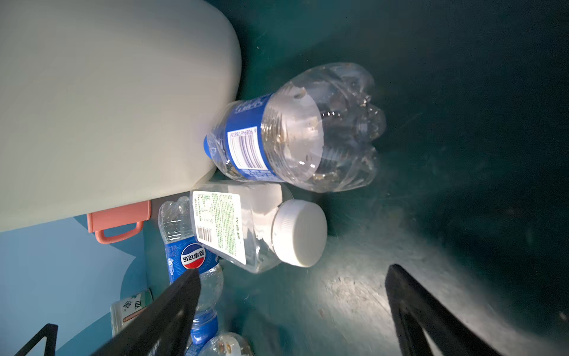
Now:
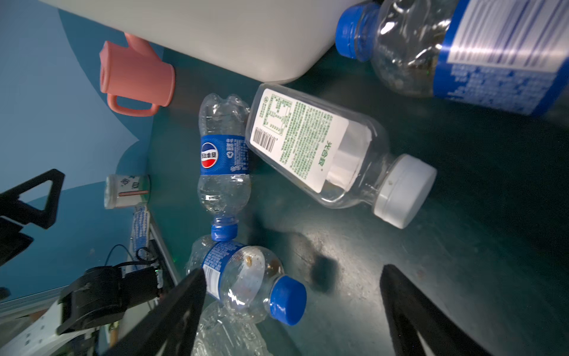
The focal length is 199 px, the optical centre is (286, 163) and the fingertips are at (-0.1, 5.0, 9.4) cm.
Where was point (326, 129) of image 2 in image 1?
[232, 207]
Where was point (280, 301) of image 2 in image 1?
out of view
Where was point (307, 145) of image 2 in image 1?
[228, 225]
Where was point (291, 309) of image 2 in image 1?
out of view
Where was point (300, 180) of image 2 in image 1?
[234, 258]
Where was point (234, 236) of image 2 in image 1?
[215, 332]
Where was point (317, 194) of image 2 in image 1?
[246, 265]
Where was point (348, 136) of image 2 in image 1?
[242, 206]
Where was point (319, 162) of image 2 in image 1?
[237, 236]
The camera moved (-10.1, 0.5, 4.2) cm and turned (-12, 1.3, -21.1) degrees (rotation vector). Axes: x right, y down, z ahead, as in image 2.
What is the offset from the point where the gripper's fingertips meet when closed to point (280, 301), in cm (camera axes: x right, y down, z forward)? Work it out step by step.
Same point in image 1: out of view, so can't triangulate
Depth ≈ 16.0 cm
Right of the camera ≈ -0.5 cm
Down from the camera ≈ 10.4 cm
From the fingertips = (right, down, depth) − fingertips = (-0.5, 10.4, 16.0) − (-0.1, 5.0, 9.4) = (-0.4, 5.4, 6.6) cm
Between the fingers? no
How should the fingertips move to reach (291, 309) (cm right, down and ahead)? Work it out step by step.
Same point in image 1: out of view, so can't triangulate
Depth ≈ 15.9 cm
Right of the camera ≈ 0.4 cm
Down from the camera ≈ 10.9 cm
From the fingertips = (right, down, depth) − fingertips = (0.4, 10.9, 15.9) − (-0.1, 5.0, 9.4) = (0.5, 5.9, 6.5) cm
Between the fingers? no
